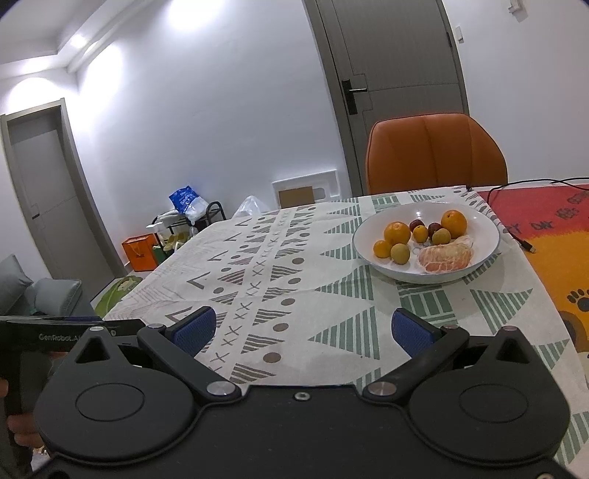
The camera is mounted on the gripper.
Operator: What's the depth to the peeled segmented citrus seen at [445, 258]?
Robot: About 0.295 meters
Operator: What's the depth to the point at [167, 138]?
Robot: About 1.901 meters
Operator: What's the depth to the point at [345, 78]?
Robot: About 1.496 meters
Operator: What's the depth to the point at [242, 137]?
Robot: About 1.813 meters
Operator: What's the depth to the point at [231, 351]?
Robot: About 0.288 meters
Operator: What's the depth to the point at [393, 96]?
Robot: About 1.484 meters
